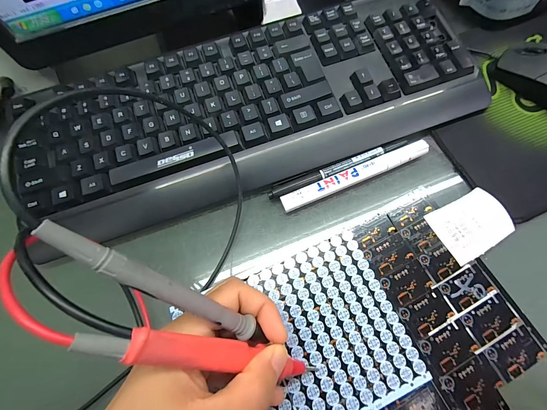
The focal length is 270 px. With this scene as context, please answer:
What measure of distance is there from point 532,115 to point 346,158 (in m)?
0.194

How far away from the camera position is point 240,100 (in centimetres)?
24.8

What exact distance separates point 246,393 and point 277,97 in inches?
8.71

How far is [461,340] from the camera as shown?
0.611ft

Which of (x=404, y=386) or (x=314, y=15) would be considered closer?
(x=404, y=386)

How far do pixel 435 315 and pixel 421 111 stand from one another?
17.9cm

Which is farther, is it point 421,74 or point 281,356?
point 421,74

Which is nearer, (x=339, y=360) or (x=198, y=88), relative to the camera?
(x=339, y=360)

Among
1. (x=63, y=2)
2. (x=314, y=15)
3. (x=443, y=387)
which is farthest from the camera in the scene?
(x=314, y=15)

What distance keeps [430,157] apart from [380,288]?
13.6cm

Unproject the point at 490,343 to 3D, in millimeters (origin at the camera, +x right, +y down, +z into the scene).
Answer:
(153, 97, 184)

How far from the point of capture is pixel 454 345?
0.610 feet

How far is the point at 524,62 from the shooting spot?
242 mm

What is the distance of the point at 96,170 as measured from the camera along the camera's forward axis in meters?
0.243

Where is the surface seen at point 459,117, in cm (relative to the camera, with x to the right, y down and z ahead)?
(18.4, -8.7, 25.1)

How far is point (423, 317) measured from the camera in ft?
0.635

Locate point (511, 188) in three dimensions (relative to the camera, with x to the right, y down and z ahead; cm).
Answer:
(21.5, -1.5, 22.9)

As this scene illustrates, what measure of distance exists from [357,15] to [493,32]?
171mm

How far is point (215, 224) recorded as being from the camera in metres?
0.250

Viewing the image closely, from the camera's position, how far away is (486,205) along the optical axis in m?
0.207

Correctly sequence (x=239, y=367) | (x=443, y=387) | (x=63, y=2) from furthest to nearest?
(x=63, y=2) → (x=443, y=387) → (x=239, y=367)

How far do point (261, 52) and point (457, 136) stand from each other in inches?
8.14

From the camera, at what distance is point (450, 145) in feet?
0.807
